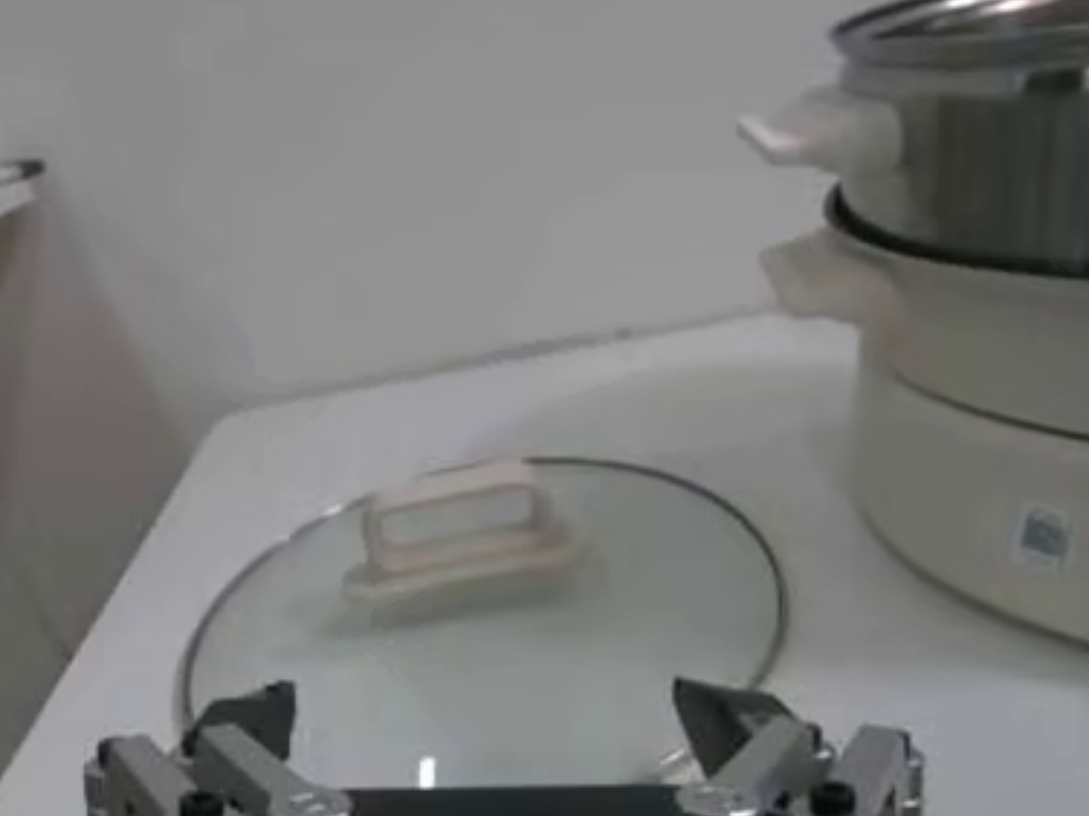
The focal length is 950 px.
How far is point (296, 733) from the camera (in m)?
0.402
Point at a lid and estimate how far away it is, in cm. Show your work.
Pixel: (482, 614)
Edge pixels: (202, 627), (787, 616)
Apparent size = sqrt((787 - 202)^2 + (627 - 616)^2) = 585 px
Actual size ≈ 28.3 cm
Distance from the camera = focal length * actual size / apparent size = 950 * 28.3 / 585 = 46.0 cm
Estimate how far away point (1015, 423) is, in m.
0.333
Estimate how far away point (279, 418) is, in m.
0.737
